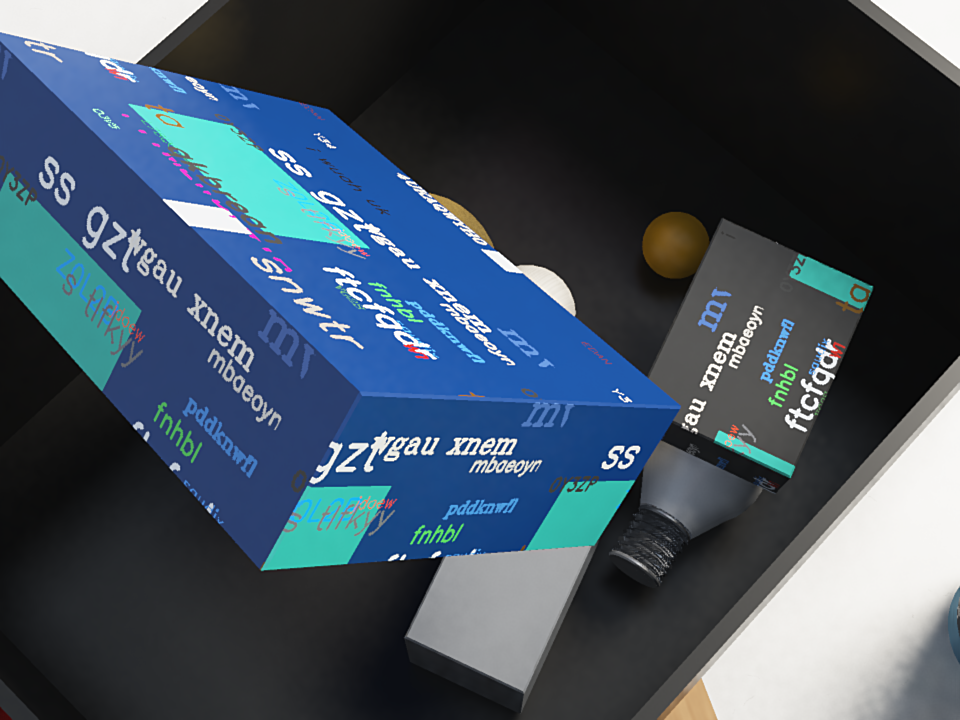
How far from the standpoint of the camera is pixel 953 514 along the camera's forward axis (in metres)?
0.744

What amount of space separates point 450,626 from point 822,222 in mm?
267

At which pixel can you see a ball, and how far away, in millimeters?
(675, 245), 752 millimeters

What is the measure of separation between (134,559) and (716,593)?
0.253m

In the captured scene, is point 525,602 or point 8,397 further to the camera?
point 8,397

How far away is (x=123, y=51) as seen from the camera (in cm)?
82.2

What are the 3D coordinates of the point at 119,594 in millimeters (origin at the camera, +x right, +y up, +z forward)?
(-156, -101, 728)

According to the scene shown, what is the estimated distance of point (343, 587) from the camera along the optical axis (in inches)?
28.72

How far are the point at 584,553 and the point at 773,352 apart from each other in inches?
4.36

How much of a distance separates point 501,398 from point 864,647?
12.33 inches

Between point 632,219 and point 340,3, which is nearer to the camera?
point 340,3

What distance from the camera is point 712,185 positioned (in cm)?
79.3

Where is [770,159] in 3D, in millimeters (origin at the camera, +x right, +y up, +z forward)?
(134, 92, 774)

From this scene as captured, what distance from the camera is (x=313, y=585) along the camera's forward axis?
2.394ft

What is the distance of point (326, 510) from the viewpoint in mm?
454

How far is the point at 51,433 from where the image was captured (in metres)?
0.753

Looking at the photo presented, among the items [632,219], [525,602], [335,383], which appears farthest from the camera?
[632,219]

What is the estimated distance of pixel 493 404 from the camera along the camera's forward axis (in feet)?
1.567
